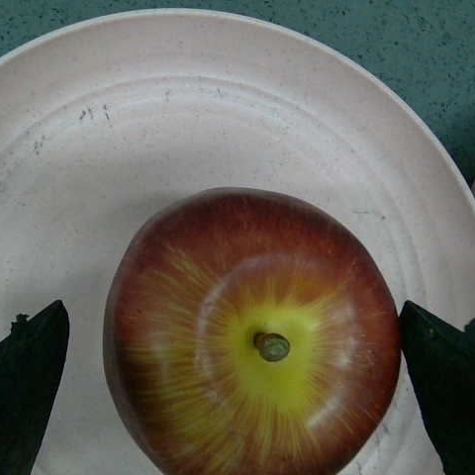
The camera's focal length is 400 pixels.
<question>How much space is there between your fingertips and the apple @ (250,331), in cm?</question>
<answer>2</answer>
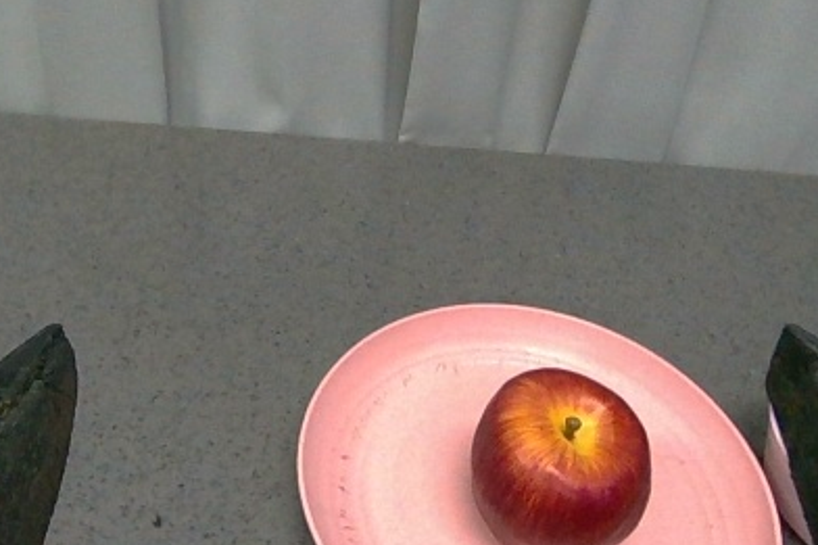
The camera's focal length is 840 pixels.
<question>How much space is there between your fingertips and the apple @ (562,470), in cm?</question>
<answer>27</answer>
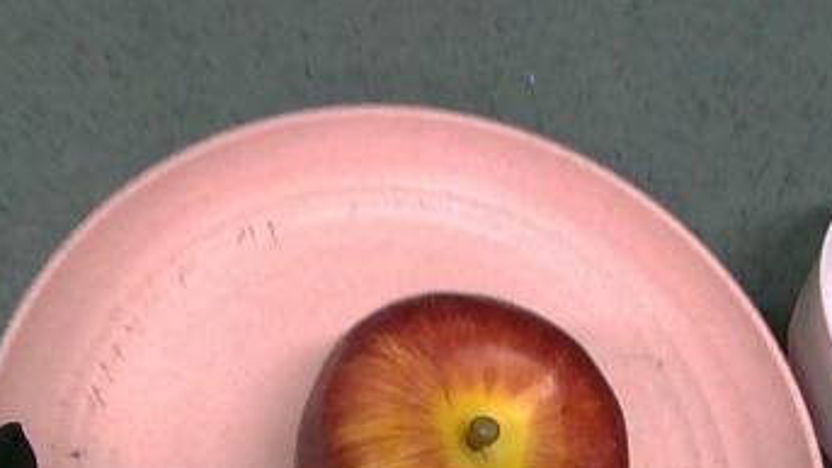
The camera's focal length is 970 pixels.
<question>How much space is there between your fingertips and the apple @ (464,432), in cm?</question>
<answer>10</answer>
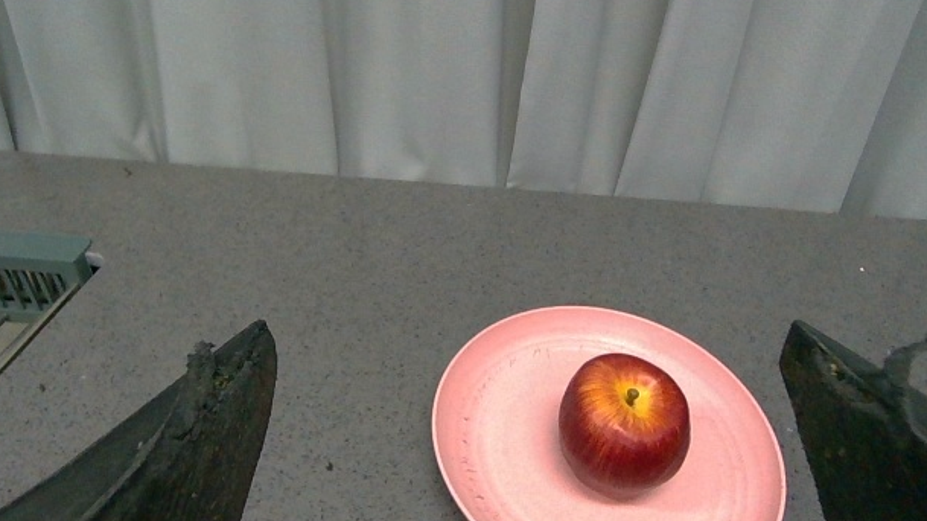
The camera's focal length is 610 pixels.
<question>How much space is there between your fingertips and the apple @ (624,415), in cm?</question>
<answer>27</answer>
